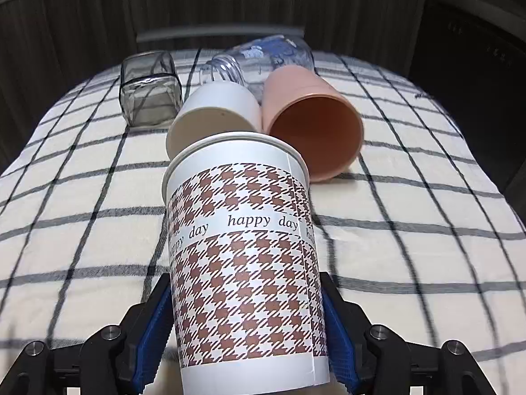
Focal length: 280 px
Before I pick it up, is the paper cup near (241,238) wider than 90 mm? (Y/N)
N
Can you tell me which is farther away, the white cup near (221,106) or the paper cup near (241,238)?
the white cup
